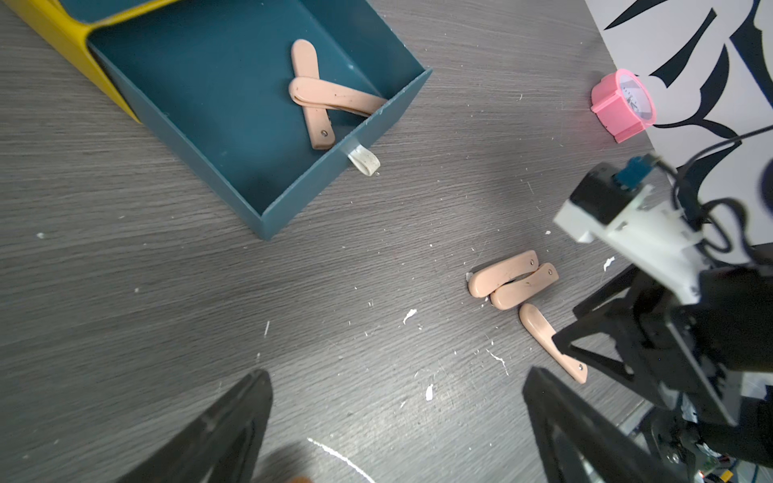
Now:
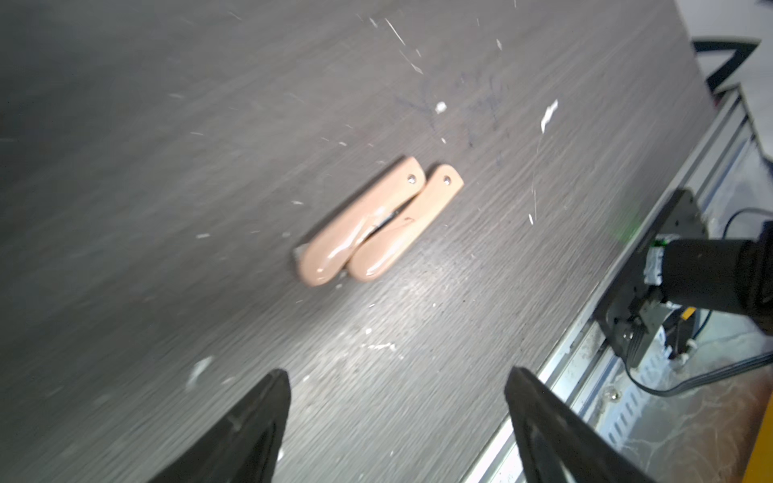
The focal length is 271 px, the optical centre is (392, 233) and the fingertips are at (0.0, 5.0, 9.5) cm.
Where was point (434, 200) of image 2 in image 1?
[541, 280]
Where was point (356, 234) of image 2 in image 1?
[499, 279]
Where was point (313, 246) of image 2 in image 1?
[479, 274]
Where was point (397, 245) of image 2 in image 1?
[519, 295]
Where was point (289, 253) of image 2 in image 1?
[464, 274]
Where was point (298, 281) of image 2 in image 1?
[465, 291]
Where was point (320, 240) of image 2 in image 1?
[483, 272]
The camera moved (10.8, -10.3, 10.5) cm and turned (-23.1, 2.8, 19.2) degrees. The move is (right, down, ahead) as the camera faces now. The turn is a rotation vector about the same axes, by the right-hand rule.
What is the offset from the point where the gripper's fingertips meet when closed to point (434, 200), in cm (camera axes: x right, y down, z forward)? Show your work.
Match in image 1: (541, 280)
Lens distortion: small
Without the rotation = (541, 280) rotated by (23.1, -2.8, -19.2) degrees = (520, 120)
Disparity in x = 520 − 434 = 86 px
Pixels from centre = 520 − 392 = 128 px
Depth = (focal length × move right − pixels from centre × move ahead) / disparity = (271 × 10.8 − 128 × 10.5) / 86 = (2926.8 − 1344) / 86 = 1582.8 / 86 = 18.4 cm
Right of the camera ≈ 2.9 cm
Down from the camera ≈ -2.1 cm
Offset = (right, down, depth) − fingertips = (2.9, -2.1, 18.4) − (0.0, 5.0, 9.5) = (2.9, -7.1, 8.9) cm
Between the fingers? no
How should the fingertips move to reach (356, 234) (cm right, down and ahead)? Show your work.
Match in image 1: (499, 279)
Lens distortion: small
Without the rotation = (499, 279) rotated by (23.1, -2.8, -19.2) degrees = (479, 133)
Disparity in x = 479 − 356 = 123 px
Pixels from centre = 479 − 392 = 87 px
Depth = (focal length × move right − pixels from centre × move ahead) / disparity = (271 × 10.8 − 87 × 10.5) / 123 = (2926.8 − 913.5) / 123 = 2013.3 / 123 = 16.4 cm
Right of the camera = (x − centre x) × depth / focal length = (356 − 392) × 16.4 / 271 = -2.2 cm
Down from the camera = (y − centre y) × depth / focal length = (234 − 233) × 16.4 / 271 = 0.1 cm
Offset = (right, down, depth) − fingertips = (-2.2, 0.1, 16.4) − (0.0, 5.0, 9.5) = (-2.2, -4.9, 6.9) cm
Between the fingers? no
